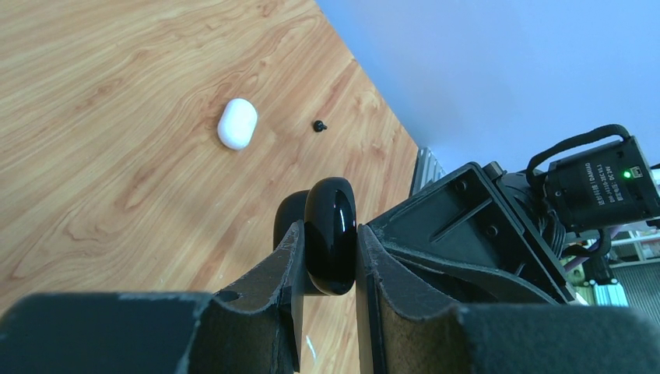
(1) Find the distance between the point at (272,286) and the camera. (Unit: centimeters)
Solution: Its depth is about 8.1cm.
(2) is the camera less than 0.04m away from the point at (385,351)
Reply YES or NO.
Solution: NO
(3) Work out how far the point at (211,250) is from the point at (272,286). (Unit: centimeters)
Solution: I get 27.4cm.
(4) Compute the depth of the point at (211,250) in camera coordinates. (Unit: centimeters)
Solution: 33.1cm or so.
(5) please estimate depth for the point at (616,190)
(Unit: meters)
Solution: Approximately 0.211m.
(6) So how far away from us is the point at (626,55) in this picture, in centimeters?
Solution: Somewhere near 60.8cm.
